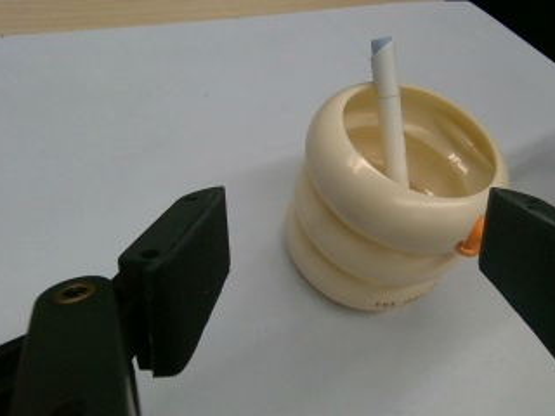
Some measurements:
The breadth of the cream pen cup @ <377, 229> is about 8.2 cm.
Tip to tip, the cream pen cup @ <377, 229> measures about 12.6 cm.
From the viewpoint of this photo, the cream pen cup @ <377, 229> is 16.0 cm away.
